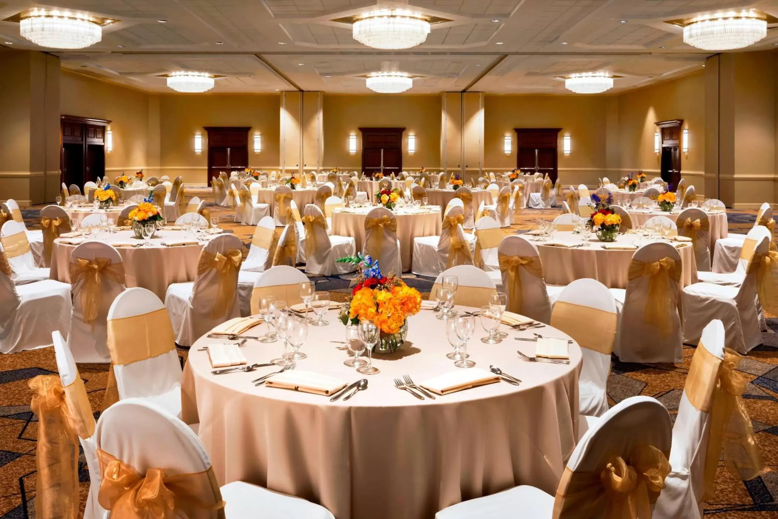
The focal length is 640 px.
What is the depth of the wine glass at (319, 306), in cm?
279.1
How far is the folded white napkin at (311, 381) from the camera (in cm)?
209.0
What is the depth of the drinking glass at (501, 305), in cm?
270.5
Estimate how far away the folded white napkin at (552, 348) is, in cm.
248.6
